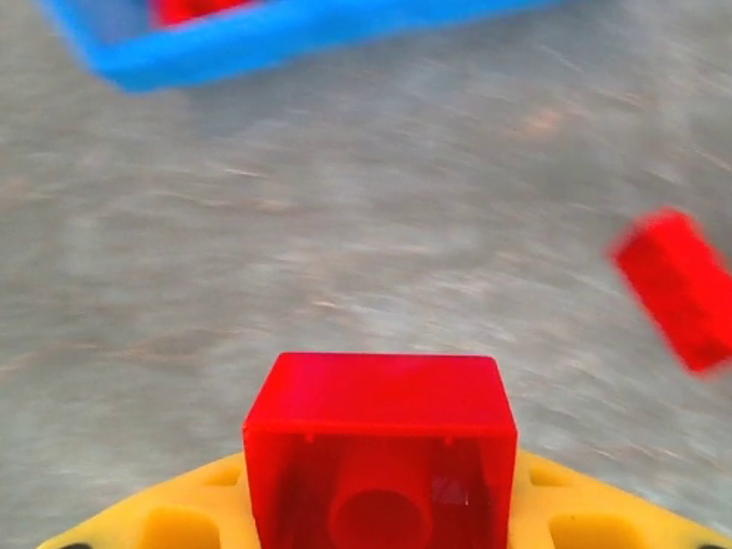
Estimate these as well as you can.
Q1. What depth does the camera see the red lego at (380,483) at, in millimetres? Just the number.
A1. 67

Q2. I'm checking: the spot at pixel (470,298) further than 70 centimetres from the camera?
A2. no

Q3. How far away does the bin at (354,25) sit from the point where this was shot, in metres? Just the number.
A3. 0.304

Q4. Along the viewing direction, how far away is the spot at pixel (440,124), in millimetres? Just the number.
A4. 312

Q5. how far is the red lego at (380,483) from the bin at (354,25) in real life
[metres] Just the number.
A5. 0.284

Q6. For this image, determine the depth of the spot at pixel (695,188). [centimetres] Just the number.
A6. 25.7

